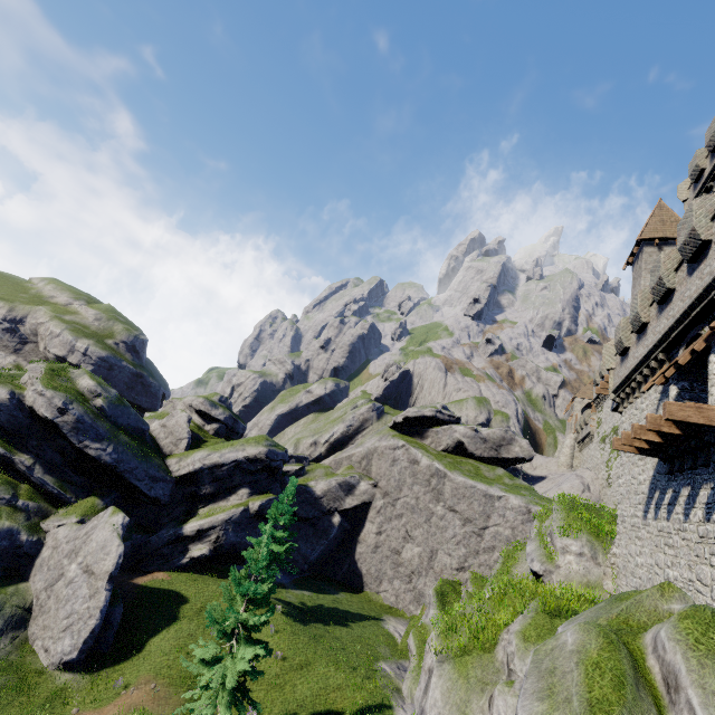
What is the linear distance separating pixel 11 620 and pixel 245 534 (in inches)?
660

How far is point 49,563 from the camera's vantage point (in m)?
26.0

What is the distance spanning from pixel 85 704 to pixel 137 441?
19.2m

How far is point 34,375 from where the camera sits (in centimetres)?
3188

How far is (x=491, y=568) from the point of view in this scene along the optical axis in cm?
3412

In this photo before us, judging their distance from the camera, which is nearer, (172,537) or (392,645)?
(392,645)

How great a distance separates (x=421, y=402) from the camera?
242 feet

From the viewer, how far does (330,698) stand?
22.7 m

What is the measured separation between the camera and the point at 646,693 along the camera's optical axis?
17.5ft

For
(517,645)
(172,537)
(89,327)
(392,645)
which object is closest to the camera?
(517,645)

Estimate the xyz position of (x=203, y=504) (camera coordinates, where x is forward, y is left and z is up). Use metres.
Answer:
(35.94, 15.44, -14.77)

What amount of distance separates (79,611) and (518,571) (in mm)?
31236

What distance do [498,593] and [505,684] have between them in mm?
6049

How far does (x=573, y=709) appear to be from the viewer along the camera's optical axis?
5023mm

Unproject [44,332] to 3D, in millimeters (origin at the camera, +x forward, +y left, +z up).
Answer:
(51219, 44896, 3601)

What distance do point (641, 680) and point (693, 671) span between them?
2.45ft

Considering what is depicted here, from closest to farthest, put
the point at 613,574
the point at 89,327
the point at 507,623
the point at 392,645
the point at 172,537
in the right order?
the point at 507,623 → the point at 613,574 → the point at 392,645 → the point at 172,537 → the point at 89,327

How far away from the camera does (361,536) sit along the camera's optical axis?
147 ft

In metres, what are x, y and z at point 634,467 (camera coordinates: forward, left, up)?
(18.11, -14.01, -5.57)

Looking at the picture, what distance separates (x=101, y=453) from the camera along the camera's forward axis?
30703 mm

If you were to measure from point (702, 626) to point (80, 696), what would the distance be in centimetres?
3050

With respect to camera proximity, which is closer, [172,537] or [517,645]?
[517,645]
